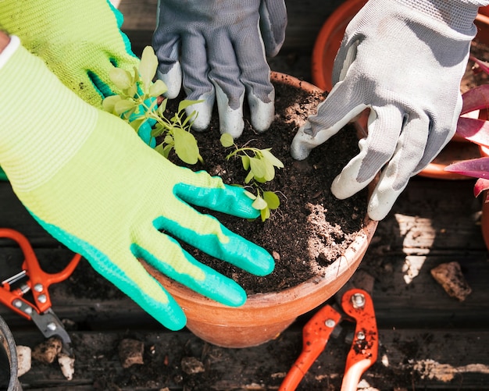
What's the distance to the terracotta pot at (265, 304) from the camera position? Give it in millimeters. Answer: It's roughly 780 mm from the lens.
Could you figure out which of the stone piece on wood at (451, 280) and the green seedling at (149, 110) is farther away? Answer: The stone piece on wood is further.
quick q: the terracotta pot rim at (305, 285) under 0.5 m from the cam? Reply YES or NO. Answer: NO
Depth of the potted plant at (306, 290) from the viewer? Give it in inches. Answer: Depth: 30.9 in.
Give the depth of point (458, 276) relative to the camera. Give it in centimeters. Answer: 102.1 cm, roughly.
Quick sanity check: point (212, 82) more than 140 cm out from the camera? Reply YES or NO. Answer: NO
